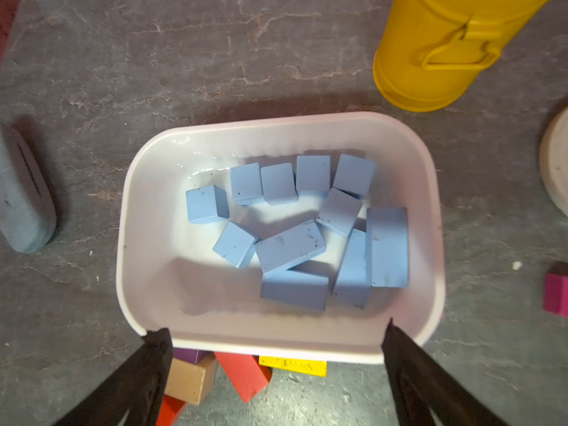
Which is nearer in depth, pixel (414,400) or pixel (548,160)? Between pixel (548,160) and pixel (414,400), the nearer to the camera turns out to be pixel (414,400).
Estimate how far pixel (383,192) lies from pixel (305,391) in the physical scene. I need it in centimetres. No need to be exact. The distance separating pixel (305,391) and pixel (383,192) is roughly 19 centimeters.
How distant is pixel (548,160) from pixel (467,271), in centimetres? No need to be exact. A string stretched from pixel (467,271) to pixel (548,160) would measure 11 centimeters.
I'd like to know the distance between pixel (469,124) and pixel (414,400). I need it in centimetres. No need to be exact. The real-world distance between pixel (469,124) and pixel (414,400) is approximately 24 centimeters.
